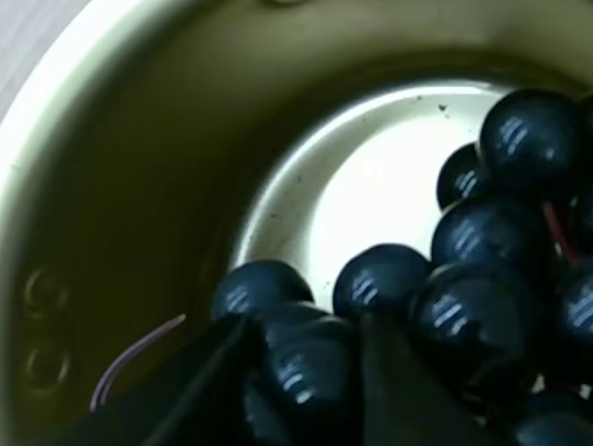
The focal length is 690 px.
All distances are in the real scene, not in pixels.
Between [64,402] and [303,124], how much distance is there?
3.30 inches

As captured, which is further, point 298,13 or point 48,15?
point 48,15

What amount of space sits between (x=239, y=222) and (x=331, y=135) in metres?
0.034

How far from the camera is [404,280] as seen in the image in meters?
0.124

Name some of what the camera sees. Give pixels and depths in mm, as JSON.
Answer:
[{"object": "pot", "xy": [84, 117], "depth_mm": 135}]

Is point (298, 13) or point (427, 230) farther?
point (427, 230)

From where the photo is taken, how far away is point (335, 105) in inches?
6.89

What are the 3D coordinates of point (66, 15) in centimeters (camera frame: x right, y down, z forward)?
(-7.2, -6.6, 22.0)

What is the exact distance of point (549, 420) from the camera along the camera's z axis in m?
0.097

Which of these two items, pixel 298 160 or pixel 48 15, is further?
pixel 48 15

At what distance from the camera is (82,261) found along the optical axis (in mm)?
154

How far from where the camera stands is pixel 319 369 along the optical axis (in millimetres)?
104

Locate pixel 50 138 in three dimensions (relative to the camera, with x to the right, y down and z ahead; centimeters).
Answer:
(-4.6, -1.6, 13.5)

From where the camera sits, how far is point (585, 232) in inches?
4.40

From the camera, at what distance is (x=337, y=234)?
0.182 metres

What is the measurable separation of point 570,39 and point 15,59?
0.178 metres

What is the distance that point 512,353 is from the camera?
0.332 ft

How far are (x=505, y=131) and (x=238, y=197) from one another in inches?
3.35
